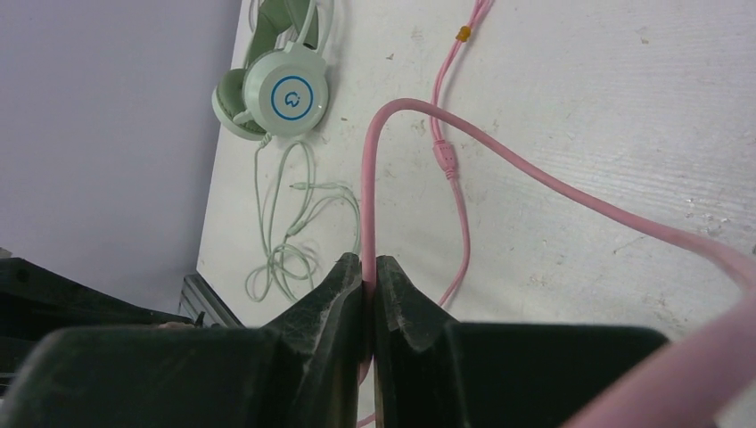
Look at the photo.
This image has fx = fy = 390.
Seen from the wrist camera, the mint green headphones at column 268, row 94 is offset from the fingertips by 11.8 cm to the left.
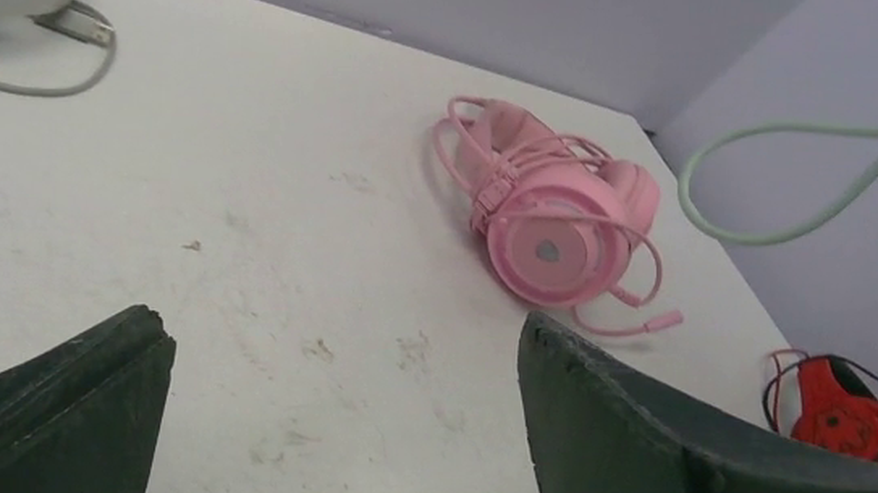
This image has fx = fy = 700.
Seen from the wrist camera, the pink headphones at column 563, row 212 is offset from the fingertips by 14.2 cm to the right.
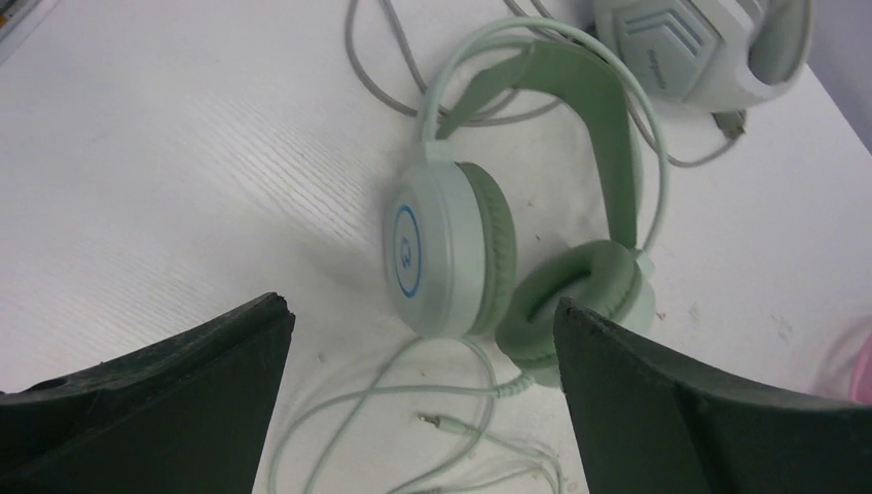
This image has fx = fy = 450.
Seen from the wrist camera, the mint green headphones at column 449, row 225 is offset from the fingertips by 1.2 cm to the right.
